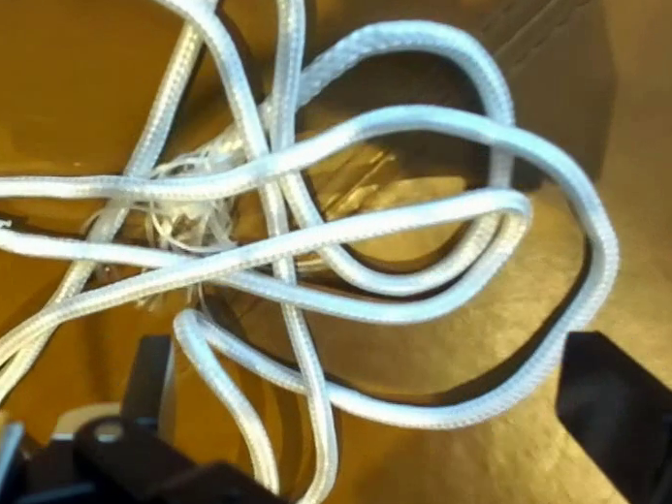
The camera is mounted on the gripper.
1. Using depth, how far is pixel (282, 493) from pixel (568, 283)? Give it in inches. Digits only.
4.3
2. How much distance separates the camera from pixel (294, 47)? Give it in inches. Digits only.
7.1
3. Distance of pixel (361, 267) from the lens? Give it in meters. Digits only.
0.200
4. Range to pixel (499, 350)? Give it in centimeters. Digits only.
21.3
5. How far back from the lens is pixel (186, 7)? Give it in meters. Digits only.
0.175
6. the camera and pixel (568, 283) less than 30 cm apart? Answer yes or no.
Yes.
